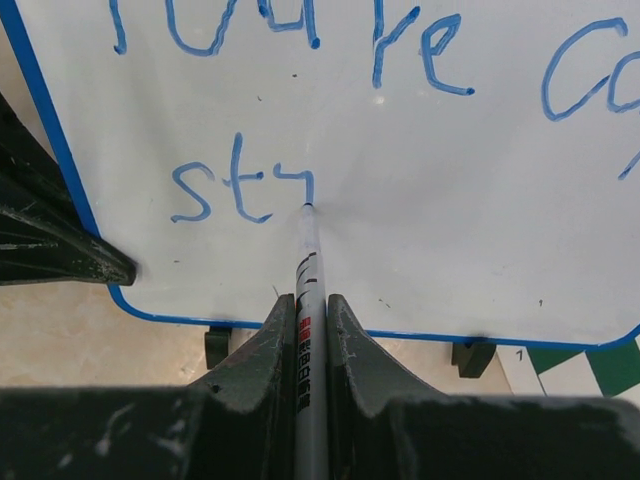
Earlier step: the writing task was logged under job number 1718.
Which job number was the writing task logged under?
Job number 1718

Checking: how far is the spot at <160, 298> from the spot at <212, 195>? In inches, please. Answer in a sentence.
The segment joining the spot at <160, 298> and the spot at <212, 195> has a length of 3.2 inches.

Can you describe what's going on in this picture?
A black gripper holds a pen-like marker with its tip against a white board that has blue handwriting on it. The board has a blue edge and sits above a pale tan surface, with a green and white patterned area in the lower right. Another dark, finger-like object reaches in from the left.

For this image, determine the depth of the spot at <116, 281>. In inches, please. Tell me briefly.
The spot at <116, 281> is at a depth of 8.2 inches.

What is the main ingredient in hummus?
Chickpeas

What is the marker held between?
The marker is held between the two black fingers of the gripper at the bottom of the photo.

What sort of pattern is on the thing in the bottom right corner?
It has a pattern of green and white patches, like a checkerboard.

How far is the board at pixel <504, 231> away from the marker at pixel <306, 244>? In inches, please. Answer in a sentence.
The estimated distance from the marker at pixel <306, 244> to the board at pixel <504, 231> is 3.6 inches.

